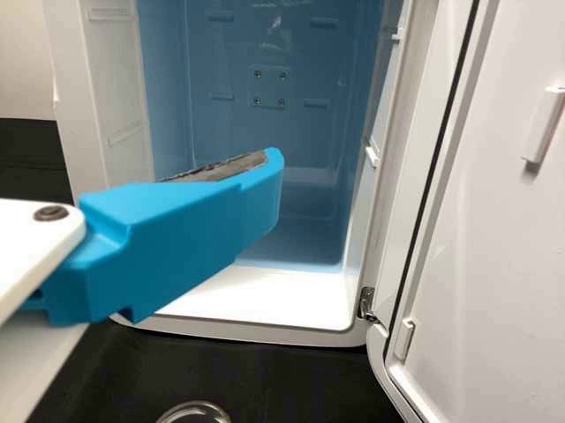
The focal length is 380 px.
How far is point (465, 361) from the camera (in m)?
0.24
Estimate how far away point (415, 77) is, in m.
0.25
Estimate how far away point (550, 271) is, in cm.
18.3
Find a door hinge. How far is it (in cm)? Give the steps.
Pixel: (367, 293)
Edge pixels: (365, 287), (367, 320)
Span in the image = √((367 - 365)² + (320 - 287)²) = 33 px
Real span ≈ 2.7 cm
Depth = focal length · real span / span in the image = 380 · 2.7 / 33 = 31.1 cm
